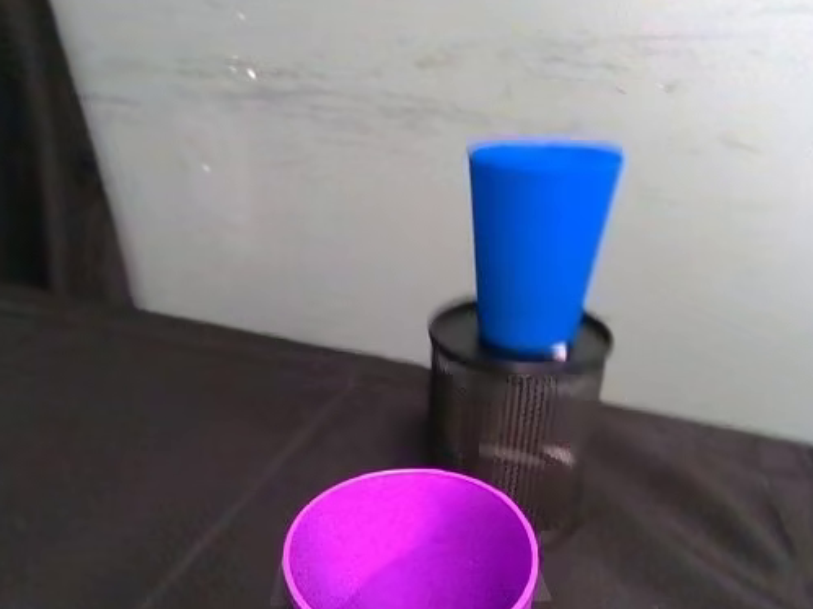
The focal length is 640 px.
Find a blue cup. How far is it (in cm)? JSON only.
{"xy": [541, 194], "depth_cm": 24.3}
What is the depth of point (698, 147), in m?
0.559
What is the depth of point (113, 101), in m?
0.848
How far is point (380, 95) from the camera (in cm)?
67.5
